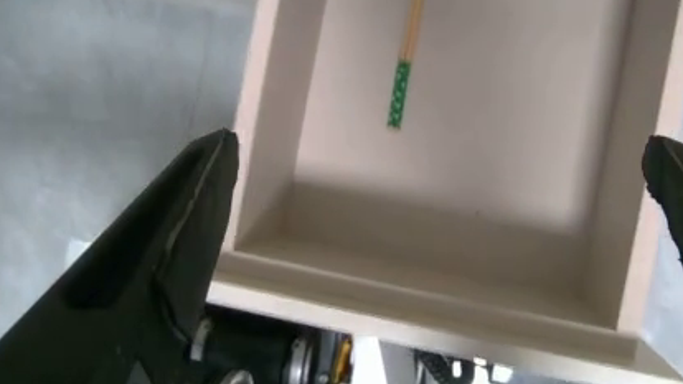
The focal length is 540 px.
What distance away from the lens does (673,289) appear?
77.4 cm

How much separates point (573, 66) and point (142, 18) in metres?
0.76

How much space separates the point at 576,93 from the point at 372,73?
21.5 cm

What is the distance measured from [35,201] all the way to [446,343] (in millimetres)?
932

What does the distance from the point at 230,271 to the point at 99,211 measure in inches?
26.64

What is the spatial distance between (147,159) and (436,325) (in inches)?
29.04

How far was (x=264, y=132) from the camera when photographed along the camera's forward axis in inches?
19.23

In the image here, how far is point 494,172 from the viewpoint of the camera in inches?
21.59

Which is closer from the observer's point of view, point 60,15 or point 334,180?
point 334,180

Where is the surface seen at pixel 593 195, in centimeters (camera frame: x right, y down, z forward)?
(25.5, 0.4, 51.9)

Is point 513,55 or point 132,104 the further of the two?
point 132,104

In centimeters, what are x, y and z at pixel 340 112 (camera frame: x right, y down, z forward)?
(0.0, -8.6, 57.9)

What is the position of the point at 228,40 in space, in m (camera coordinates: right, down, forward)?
(-0.191, -0.261, 0.933)

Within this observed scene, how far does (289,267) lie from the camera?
0.45 m

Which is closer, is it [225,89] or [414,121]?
[414,121]

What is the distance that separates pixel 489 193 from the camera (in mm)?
549

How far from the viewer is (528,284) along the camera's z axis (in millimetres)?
534

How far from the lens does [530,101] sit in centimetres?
53.9

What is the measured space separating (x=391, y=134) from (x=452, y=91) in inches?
3.13

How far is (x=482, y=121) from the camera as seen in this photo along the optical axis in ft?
1.83

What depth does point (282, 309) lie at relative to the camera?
41.5cm
